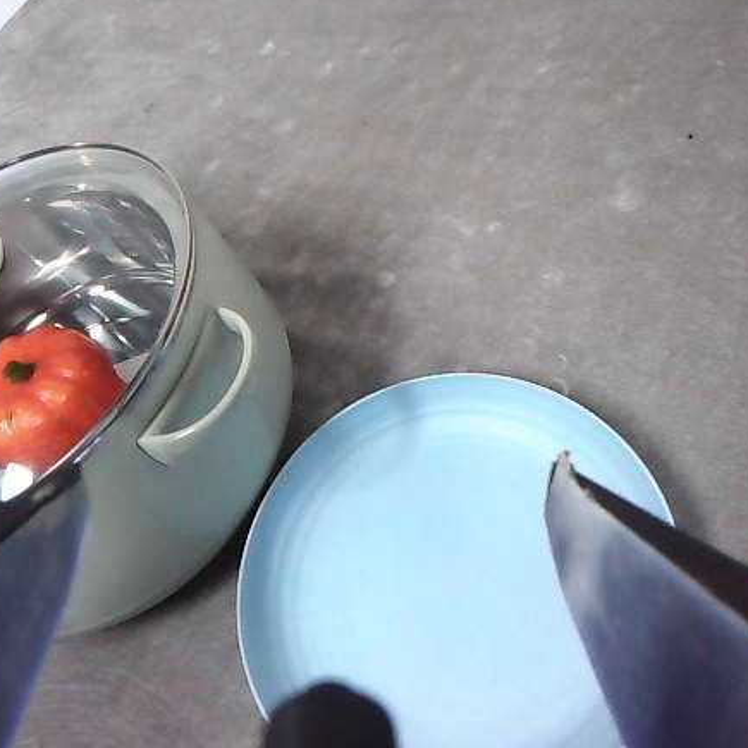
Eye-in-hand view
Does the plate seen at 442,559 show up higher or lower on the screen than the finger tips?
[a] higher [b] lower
[b] lower
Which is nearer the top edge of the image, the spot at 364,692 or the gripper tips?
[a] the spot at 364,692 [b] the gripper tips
[b] the gripper tips
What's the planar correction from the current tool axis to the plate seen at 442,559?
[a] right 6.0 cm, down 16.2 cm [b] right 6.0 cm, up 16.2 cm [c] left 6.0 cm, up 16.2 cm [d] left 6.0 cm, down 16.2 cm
[a] right 6.0 cm, down 16.2 cm
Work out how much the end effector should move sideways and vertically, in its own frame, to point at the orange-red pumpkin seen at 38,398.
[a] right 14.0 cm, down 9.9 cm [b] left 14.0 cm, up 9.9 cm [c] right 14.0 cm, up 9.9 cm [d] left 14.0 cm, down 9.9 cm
[d] left 14.0 cm, down 9.9 cm
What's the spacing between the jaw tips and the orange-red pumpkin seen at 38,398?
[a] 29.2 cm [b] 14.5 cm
[a] 29.2 cm
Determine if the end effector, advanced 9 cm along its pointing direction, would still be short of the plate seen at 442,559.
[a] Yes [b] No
[a] Yes
